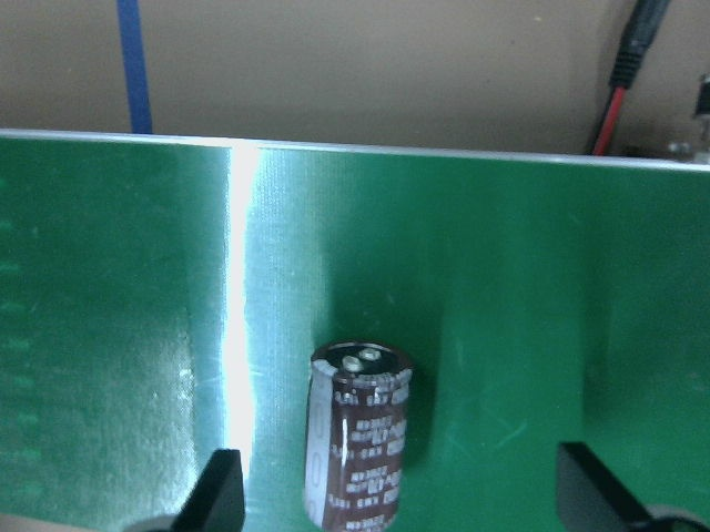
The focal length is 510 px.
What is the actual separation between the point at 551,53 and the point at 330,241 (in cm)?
11.9

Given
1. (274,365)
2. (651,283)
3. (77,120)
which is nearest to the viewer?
(651,283)

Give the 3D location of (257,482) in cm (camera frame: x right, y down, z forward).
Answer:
(-3.7, 7.8, 18.1)

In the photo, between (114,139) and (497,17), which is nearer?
(114,139)

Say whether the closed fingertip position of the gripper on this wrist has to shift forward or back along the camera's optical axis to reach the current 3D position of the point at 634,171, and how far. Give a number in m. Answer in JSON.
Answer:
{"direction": "back", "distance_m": 0.020}

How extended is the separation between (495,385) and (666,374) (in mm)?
49

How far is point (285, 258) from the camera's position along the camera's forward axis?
161 millimetres

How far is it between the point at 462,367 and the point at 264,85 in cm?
14.3

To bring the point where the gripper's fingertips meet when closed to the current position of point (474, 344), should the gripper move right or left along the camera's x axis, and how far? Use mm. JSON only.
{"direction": "right", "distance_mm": 24}

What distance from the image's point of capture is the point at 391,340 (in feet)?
0.531

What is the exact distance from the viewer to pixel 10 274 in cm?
17.7

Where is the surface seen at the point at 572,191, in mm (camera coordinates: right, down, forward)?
(59, -20, 143)

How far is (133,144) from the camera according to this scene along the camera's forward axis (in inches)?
6.27

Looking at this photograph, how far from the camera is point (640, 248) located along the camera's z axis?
0.144m

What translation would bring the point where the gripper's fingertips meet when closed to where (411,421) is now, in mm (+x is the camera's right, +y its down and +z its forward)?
(5, -8, 7)

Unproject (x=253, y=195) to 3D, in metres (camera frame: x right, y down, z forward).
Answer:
(-0.033, -0.021, 0.158)

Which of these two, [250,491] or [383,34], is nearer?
[250,491]

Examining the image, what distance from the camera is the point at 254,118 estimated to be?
22.2cm

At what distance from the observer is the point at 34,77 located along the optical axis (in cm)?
23.4

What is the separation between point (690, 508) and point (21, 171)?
238 millimetres

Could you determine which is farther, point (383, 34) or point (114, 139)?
point (383, 34)

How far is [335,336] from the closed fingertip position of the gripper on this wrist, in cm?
4.1

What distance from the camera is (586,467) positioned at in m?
0.127

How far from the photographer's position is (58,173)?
0.542 ft

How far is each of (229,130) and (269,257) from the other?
0.090 metres

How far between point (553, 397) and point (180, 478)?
133 millimetres

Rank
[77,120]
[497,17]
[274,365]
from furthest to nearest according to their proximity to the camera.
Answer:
[77,120], [497,17], [274,365]
